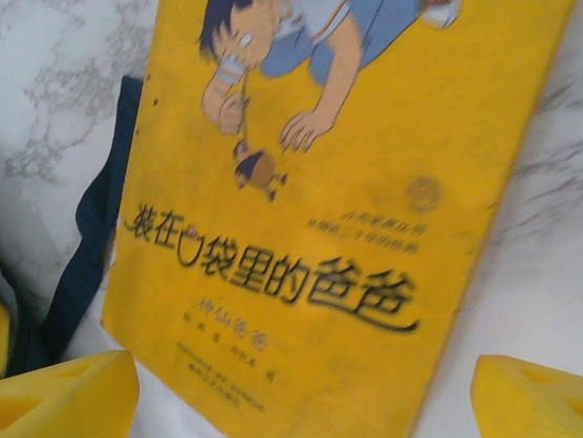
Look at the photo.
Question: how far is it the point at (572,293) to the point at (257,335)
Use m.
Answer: approx. 0.095 m

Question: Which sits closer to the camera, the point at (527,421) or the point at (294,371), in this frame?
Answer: the point at (527,421)

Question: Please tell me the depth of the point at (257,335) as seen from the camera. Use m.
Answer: approx. 0.143 m

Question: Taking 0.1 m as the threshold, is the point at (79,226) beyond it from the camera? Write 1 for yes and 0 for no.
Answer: 1

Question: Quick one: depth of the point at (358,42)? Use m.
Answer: approx. 0.117 m

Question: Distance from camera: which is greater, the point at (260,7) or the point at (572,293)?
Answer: the point at (260,7)

